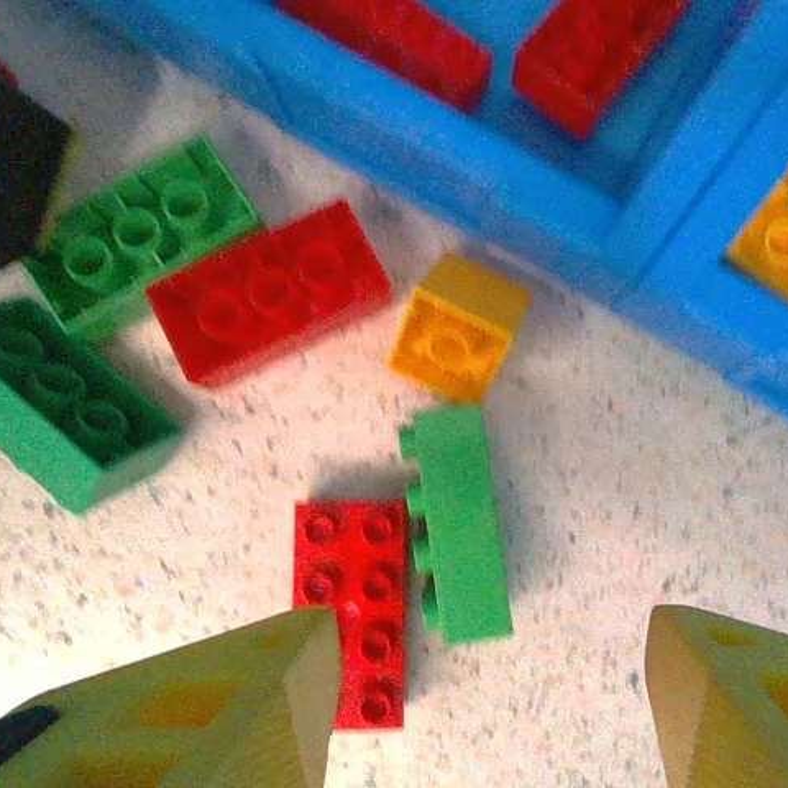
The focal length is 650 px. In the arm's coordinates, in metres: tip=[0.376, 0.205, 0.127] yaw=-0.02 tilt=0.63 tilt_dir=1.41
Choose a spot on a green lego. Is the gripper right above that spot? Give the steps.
Green lego: pixel (457, 550)
Spot straight below the gripper: (461, 578)
Gap right in the picture ≈ -0.002 m
Gap up in the picture ≈ 0.007 m
Picture right, in the arm's axes = (cos(yaw), sin(yaw)) = (cos(-0.02), sin(-0.02)) = (1.000, -0.020)
Picture up, in the arm's axes = (-sin(yaw), cos(yaw)) = (0.020, 1.000)
Move = gap right × picture right + gap up × picture up = -0.002 × (1.000, -0.020) + 0.007 × (0.020, 1.000) = (-0.002, 0.007) m
New position = tip + move = (0.376, 0.205) + (-0.002, 0.007) = (0.374, 0.212) m
Distance to move = √((-0.002)² + 0.007²) = 0.007 m
Lined up (within 0.02 m)? 0.007 < 0.02, so yes
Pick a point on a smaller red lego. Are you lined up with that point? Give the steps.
Smaller red lego: pixel (588, 48)
Spot straight below the gripper: (461, 578)
Gap right in the picture ≈ 0.039 m
Gap up in the picture ≈ 0.159 m
Picture right, in the arm's axes = (cos(yaw), sin(yaw)) = (cos(-0.02), sin(-0.02)) = (1.000, -0.020)
Picture up, in the arm's axes = (-sin(yaw), cos(yaw)) = (0.020, 1.000)
Move = gap right × picture right + gap up × picture up = 0.039 × (1.000, -0.020) + 0.159 × (0.020, 1.000) = (0.042, 0.158) m
New position = tip + move = (0.376, 0.205) + (0.042, 0.158) = (0.418, 0.363) m
Distance to move = √(0.042² + 0.158²) = 0.163 m
Lined up (within 0.02 m)? 0.163 ≥ 0.02, so no
